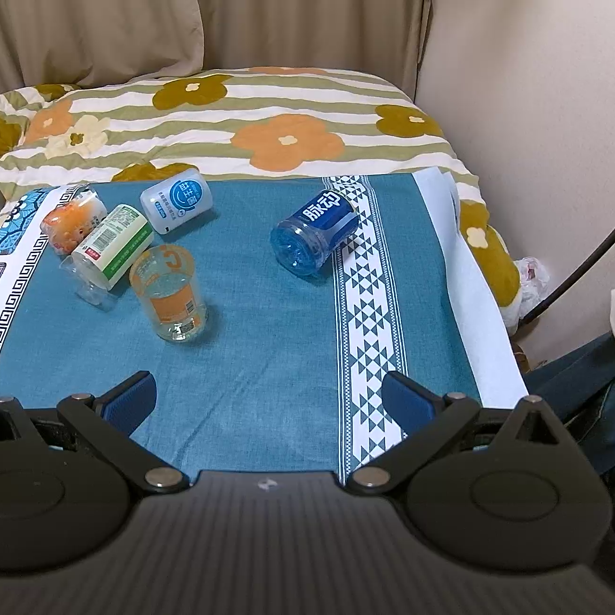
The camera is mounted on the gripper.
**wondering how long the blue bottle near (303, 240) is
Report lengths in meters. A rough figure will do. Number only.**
0.10

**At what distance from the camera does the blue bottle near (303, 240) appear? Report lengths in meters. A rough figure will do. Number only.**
0.34

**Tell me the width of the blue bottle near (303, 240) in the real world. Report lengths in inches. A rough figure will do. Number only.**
2

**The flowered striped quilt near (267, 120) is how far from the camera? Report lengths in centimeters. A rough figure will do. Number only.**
91

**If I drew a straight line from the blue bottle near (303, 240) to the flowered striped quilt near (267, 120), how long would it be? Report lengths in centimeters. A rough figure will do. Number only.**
72

